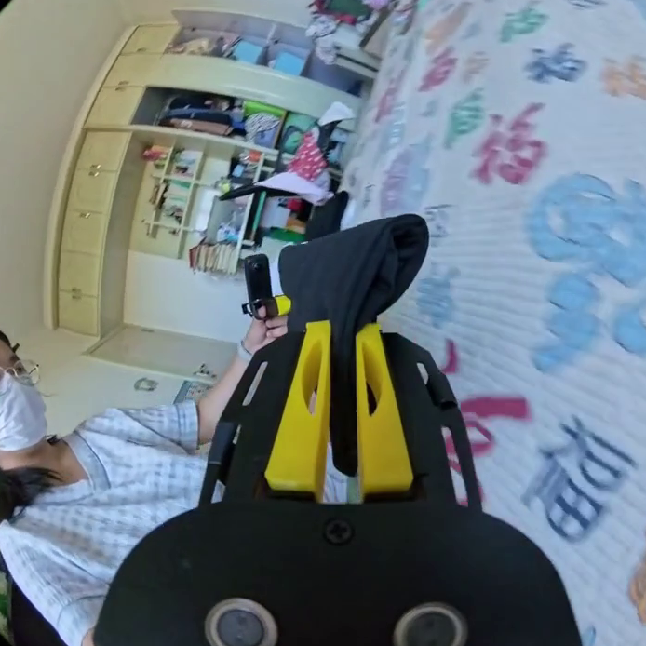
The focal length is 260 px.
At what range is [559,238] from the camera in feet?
0.519

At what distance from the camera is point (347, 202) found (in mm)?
701

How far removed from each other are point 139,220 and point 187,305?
115.3 centimetres

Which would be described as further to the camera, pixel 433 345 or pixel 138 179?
pixel 138 179

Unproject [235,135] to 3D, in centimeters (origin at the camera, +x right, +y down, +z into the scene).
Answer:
(-83.3, -173.8, 201.5)

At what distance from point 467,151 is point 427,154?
112 mm

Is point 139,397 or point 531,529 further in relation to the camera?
point 139,397

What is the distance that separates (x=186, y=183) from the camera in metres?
2.338

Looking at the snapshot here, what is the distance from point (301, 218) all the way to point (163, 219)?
1529 mm

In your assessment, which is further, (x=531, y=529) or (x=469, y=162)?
(x=469, y=162)

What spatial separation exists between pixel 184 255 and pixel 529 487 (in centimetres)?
318.8

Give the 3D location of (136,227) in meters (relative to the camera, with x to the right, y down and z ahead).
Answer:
(-2.125, -1.079, 2.440)

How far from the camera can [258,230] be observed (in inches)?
95.58

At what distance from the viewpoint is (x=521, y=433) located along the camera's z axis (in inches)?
6.54

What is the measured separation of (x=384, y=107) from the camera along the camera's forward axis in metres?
0.640

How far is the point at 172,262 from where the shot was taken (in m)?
2.671

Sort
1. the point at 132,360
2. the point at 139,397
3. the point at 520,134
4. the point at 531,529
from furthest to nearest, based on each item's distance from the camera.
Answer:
the point at 132,360, the point at 139,397, the point at 520,134, the point at 531,529

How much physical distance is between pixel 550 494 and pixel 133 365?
110.26 inches

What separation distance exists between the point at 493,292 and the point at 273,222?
8.329ft

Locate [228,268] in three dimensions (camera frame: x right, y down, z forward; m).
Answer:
(-0.890, -0.511, 2.349)

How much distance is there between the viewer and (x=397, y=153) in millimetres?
481

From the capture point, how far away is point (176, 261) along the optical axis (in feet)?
8.779

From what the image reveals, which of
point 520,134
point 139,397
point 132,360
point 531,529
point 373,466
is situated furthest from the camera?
point 132,360
